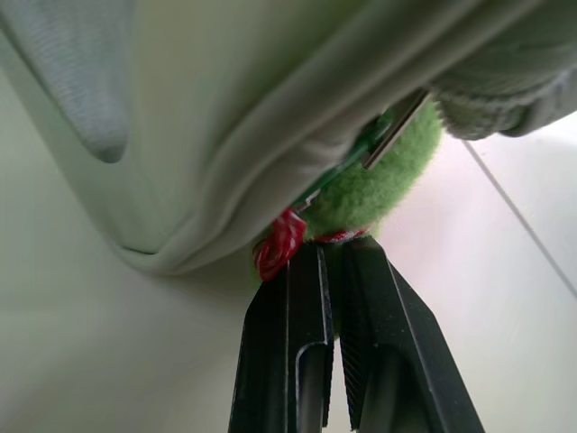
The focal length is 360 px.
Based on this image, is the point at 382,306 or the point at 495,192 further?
the point at 495,192

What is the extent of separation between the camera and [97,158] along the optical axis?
3.48 inches

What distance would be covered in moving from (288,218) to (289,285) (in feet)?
0.045

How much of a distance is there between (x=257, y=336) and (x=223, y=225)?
0.069 ft

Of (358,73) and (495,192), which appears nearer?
(358,73)

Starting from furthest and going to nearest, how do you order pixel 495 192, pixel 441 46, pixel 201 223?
1. pixel 495 192
2. pixel 201 223
3. pixel 441 46

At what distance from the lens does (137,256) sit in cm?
8.4

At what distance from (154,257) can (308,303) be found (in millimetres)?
40

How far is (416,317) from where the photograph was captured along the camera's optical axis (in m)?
0.063

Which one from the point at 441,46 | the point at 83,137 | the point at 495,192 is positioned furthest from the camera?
the point at 495,192

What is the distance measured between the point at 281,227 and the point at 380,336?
0.027 metres

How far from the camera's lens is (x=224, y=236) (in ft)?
0.231

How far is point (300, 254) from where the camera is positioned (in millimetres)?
73

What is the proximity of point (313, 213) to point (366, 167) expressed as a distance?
0.049 feet

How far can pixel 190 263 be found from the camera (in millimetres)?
83

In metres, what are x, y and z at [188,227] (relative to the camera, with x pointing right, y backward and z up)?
(-0.018, -0.068, -0.002)

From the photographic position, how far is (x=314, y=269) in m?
0.070

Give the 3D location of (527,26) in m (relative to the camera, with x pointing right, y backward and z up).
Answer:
(0.031, -0.045, 0.024)

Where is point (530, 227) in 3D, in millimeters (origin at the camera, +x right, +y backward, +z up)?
(126, -180, -6)

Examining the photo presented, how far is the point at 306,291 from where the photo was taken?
0.066 metres

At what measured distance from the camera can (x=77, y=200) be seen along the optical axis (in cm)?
9.1

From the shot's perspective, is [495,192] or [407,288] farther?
[495,192]

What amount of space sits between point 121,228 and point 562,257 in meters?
0.211
